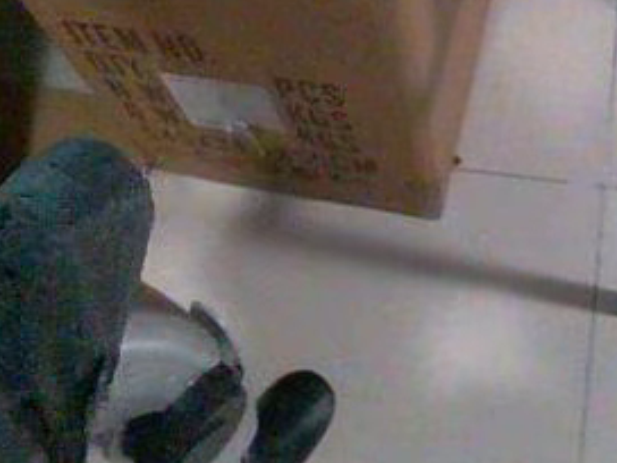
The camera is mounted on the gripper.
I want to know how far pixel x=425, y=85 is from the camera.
0.693 metres
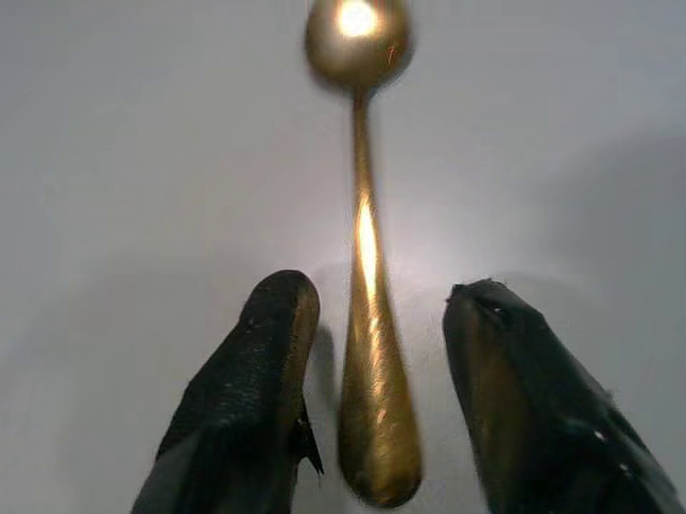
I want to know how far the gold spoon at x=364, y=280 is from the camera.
0.119 metres
